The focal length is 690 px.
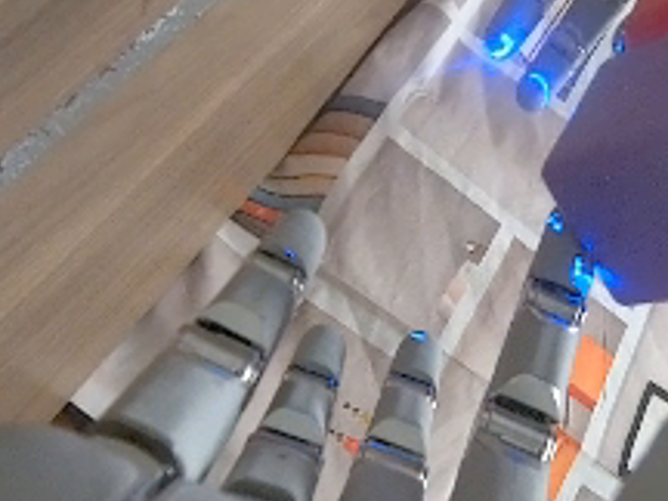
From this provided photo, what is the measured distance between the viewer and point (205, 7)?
40.1 centimetres

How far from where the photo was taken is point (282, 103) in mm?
590

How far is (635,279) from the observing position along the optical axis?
14.6 cm

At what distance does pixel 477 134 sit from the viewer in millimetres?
706

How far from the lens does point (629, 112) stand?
0.447ft

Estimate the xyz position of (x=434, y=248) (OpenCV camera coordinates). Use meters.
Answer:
(0.096, 0.000, 0.637)

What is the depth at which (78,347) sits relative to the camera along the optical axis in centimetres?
50.4

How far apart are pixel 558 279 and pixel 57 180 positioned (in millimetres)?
284

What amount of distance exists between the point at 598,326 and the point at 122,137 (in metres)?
0.450

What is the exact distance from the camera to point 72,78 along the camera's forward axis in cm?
33.6

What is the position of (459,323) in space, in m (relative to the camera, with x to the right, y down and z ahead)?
(0.115, 0.061, 0.611)

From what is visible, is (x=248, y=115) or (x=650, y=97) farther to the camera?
(x=248, y=115)

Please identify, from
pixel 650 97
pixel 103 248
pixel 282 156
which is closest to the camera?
pixel 650 97

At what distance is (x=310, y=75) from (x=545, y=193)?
10.01 inches

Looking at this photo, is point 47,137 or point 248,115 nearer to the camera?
point 47,137

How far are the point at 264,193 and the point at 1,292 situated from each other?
0.989 ft

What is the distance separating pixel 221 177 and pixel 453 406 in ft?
0.827

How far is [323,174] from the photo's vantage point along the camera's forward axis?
25.95 inches

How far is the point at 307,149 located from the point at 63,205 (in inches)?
12.36

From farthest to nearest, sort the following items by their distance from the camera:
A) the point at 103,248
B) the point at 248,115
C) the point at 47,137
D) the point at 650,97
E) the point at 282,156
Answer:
the point at 282,156 > the point at 248,115 > the point at 103,248 > the point at 47,137 > the point at 650,97

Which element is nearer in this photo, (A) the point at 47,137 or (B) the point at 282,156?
(A) the point at 47,137

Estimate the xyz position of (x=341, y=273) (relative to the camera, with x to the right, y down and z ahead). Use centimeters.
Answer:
(1.1, 2.1, 61.9)

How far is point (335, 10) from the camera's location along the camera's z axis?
57.8 centimetres
